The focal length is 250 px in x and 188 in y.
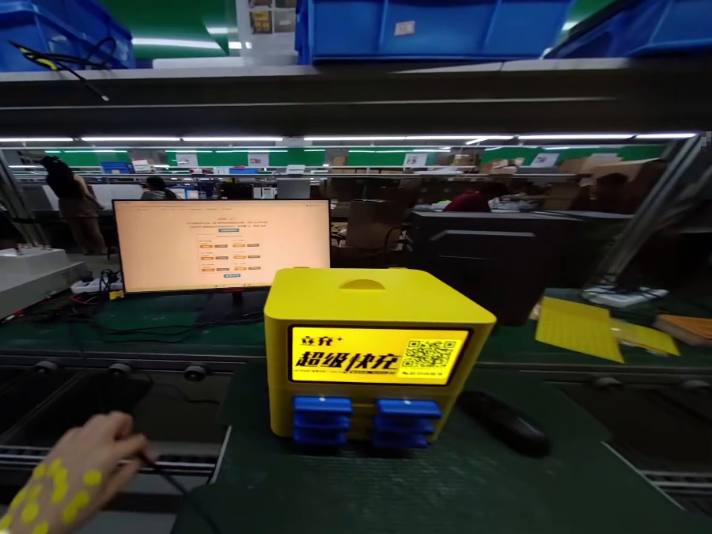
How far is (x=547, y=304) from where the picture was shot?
961 millimetres

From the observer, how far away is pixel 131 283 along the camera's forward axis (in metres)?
0.520

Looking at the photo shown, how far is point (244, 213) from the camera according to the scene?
0.594 m

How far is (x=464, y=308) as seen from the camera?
1.013 ft

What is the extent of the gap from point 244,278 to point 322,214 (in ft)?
1.003

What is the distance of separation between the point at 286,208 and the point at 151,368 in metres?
0.590

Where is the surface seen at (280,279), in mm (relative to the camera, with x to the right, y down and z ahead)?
(-107, 24, 343)

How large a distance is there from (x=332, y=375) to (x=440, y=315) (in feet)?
0.487

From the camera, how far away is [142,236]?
1.673ft

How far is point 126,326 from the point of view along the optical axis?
509 mm

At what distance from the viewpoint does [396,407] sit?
1.057ft

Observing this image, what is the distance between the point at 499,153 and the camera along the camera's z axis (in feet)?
12.983

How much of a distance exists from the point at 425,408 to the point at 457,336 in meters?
0.137

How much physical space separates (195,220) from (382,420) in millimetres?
632

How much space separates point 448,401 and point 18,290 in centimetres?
102.6

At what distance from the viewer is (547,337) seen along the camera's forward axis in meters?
0.778

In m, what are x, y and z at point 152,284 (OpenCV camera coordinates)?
(-0.518, 0.059, 0.539)

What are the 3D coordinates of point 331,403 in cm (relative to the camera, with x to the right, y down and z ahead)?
(-3.1, 21.9, 30.6)
